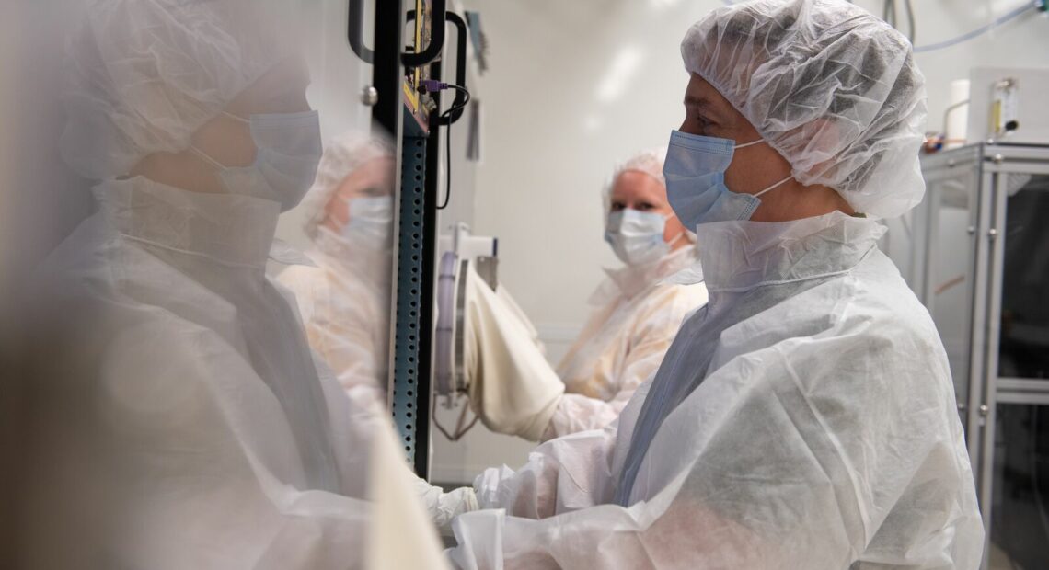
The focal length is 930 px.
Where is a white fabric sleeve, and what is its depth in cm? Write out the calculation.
Location: (507, 368)
Endpoints: (469, 271), (534, 439)
Size in pixels = sqrt((534 - 469)^2 + (439 - 271)^2) = 180 px
Actual size ≈ 34.4 cm
Distance = focal length * actual size / size in pixels = 930 * 34.4 / 180 = 177.7 cm
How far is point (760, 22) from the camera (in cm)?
111.1
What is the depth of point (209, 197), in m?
0.695
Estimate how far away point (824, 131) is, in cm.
109.0
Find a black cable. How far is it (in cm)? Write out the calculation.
Location: (449, 142)
Endpoints: (443, 209), (457, 85)
Size in pixels = sqrt((457 - 443)^2 + (209 - 85)^2) = 125 px
Actual size ≈ 18.9 cm
Distance = focal length * actual size / size in pixels = 930 * 18.9 / 125 = 140.6 cm
